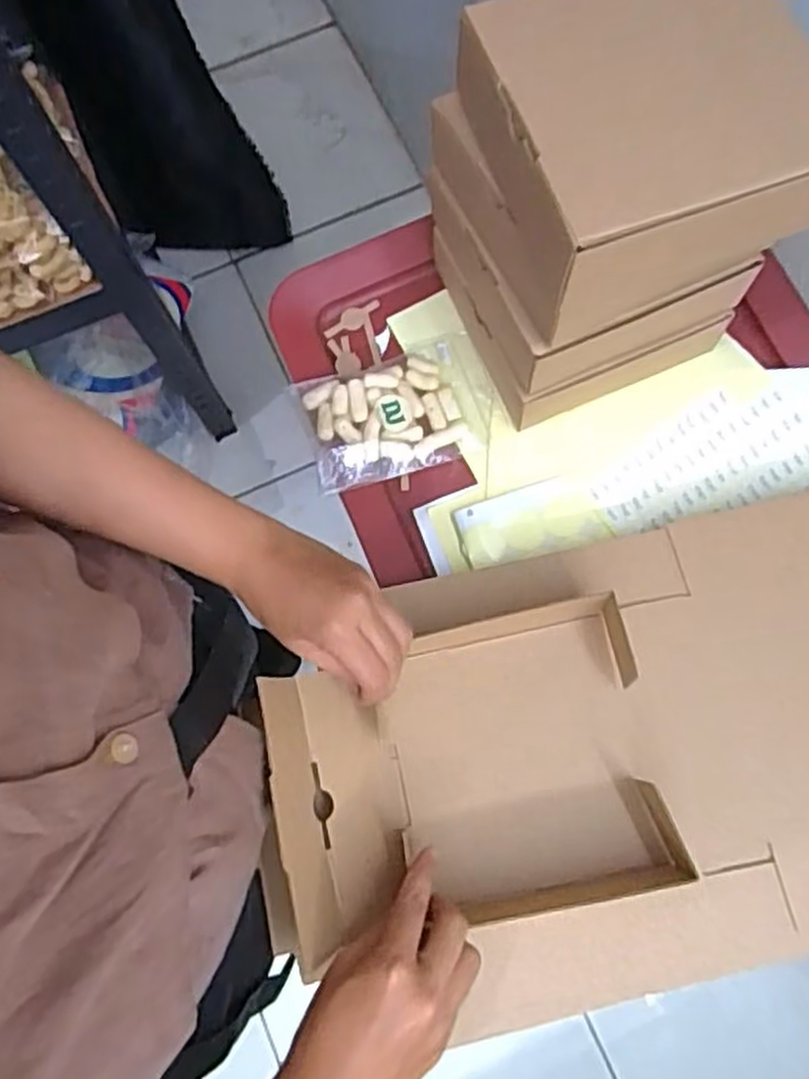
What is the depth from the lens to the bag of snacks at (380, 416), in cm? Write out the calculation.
Edges: (318, 459), (487, 401)
Physical size across the line of sight ≈ 13.2 cm
Apparent size = √((487 − 318)² + (459 − 401)²) = 179 px
Focal length ≈ 770 px
Depth = focal length × physical size ÷ apparent size = 770 × 13.2 ÷ 179 = 56.8 cm
